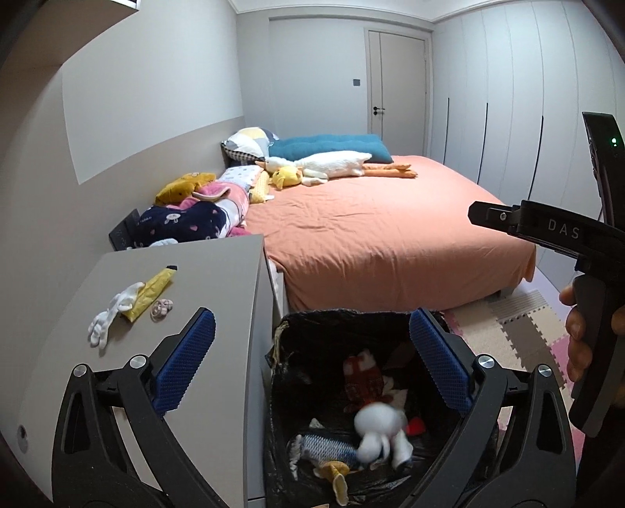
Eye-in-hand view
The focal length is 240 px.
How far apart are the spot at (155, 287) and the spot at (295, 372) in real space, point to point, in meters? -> 0.301 m
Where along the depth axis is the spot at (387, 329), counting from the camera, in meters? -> 0.425 m
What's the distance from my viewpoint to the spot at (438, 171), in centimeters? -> 174.8 cm
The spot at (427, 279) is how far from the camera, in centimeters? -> 101.1 cm
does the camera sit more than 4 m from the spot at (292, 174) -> no
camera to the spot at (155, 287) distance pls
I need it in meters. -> 0.368 m
